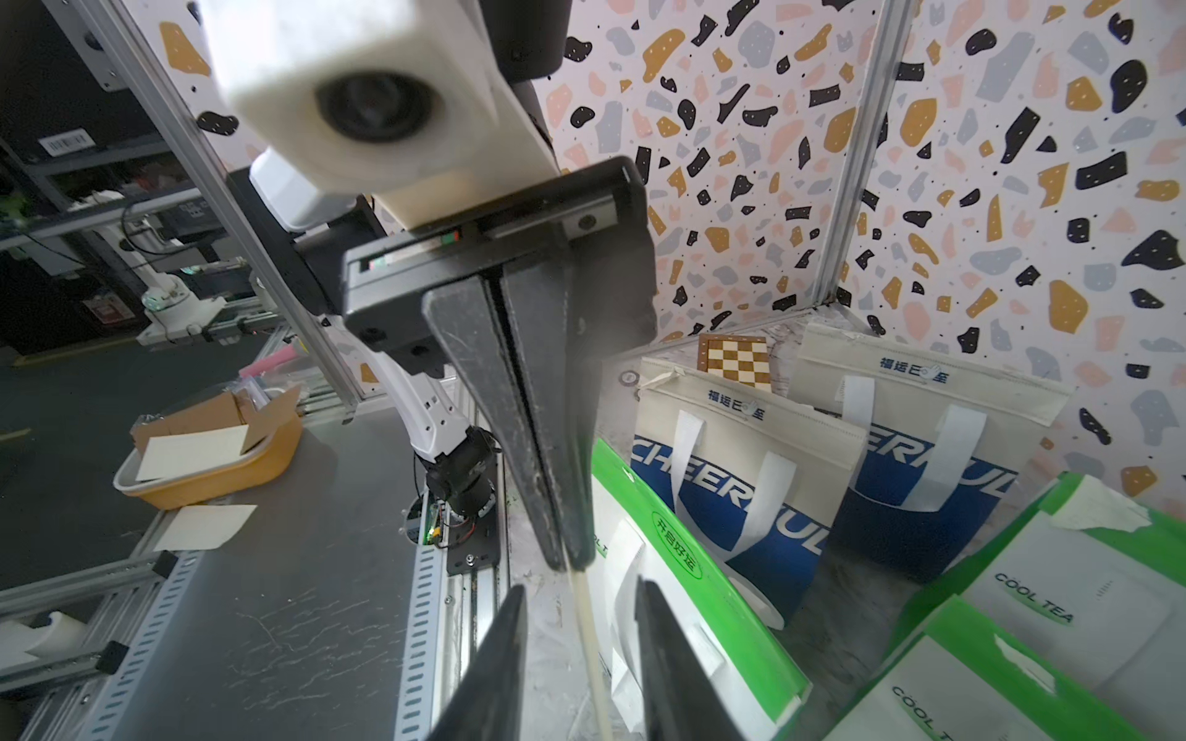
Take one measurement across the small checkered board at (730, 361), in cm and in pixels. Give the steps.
Actual size ≈ 12.0 cm
Edge pixels: (698, 360), (769, 363)
Apparent size = √((769 − 698)² + (363 − 360)²) = 71 px
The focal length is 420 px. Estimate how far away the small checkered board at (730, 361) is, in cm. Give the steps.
Depth = focal length × actual size / apparent size = 420 × 12.0 / 71 = 71.0 cm
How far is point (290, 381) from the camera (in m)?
0.904
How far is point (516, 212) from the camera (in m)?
0.126
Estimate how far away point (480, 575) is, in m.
0.549
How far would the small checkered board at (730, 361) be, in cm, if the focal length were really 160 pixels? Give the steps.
Depth = focal length × actual size / apparent size = 160 × 12.0 / 71 = 27.0 cm
